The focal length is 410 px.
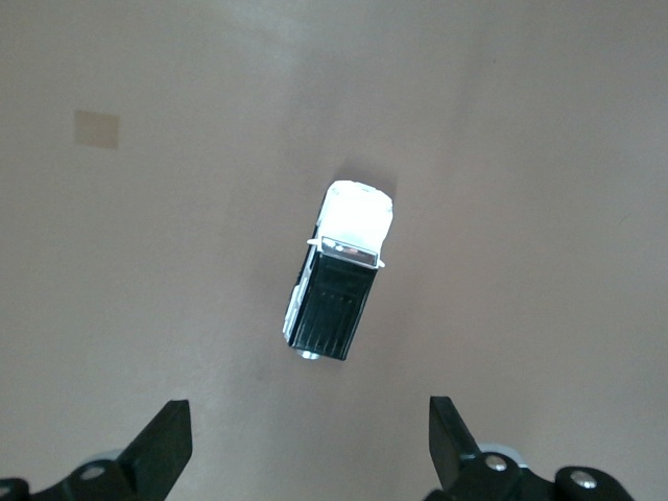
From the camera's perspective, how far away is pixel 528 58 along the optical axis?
0.992ft

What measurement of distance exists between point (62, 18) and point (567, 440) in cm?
53.1

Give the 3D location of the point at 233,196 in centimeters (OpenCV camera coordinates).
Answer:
(-7.7, -4.3, 30.1)

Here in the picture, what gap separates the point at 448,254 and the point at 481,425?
16.5cm

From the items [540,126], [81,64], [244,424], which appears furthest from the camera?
[244,424]

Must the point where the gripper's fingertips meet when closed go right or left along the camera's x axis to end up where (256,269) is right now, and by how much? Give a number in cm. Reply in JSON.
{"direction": "left", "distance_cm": 5.3}

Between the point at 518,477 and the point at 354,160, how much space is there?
0.244 metres

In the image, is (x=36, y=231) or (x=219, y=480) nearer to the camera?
(x=36, y=231)

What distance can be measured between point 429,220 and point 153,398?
0.264 metres

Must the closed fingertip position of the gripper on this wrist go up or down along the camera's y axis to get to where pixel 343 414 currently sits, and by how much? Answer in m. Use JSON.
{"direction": "down", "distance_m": 0.076}

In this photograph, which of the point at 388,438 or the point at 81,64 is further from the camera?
the point at 388,438

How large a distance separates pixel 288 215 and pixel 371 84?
11.4cm

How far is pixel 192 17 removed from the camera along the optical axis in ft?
0.898

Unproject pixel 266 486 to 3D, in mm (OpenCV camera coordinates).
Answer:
(-62, 205, 354)

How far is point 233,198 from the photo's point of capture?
0.301 m

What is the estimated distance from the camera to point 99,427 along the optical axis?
32.7cm

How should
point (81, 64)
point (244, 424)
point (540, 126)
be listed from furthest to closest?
point (244, 424) → point (540, 126) → point (81, 64)

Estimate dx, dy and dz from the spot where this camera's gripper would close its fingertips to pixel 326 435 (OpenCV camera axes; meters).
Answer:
(0.001, 0.095, 0.186)

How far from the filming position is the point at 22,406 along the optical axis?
31.6 centimetres

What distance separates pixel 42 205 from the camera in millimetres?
288

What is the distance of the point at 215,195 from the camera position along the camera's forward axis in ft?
0.982

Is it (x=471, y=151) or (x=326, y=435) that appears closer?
(x=471, y=151)

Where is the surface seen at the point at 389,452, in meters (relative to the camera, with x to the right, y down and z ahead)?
(0.047, 0.177, 0.360)

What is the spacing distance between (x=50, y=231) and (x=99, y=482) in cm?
25.5

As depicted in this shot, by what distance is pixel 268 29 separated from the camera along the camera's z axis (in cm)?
28.0

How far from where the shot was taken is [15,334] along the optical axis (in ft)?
0.999

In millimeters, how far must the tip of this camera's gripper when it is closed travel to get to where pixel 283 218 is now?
173
